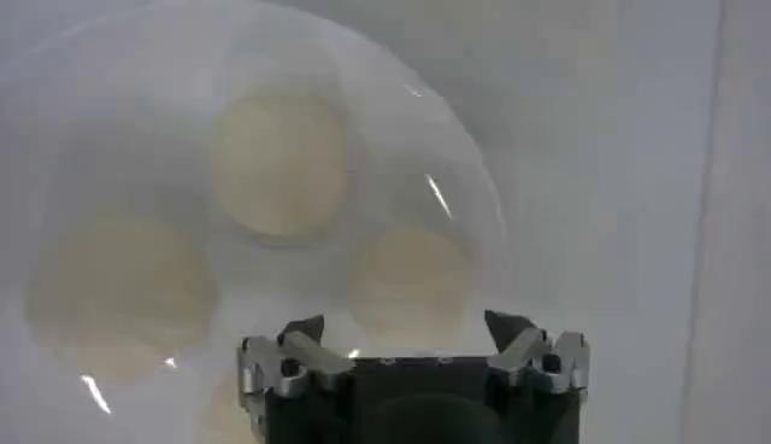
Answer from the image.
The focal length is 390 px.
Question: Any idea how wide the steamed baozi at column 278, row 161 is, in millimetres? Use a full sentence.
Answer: The breadth of the steamed baozi at column 278, row 161 is about 75 millimetres.

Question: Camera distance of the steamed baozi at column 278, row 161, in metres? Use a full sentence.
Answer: From where the picture was taken, the steamed baozi at column 278, row 161 is about 0.229 metres away.

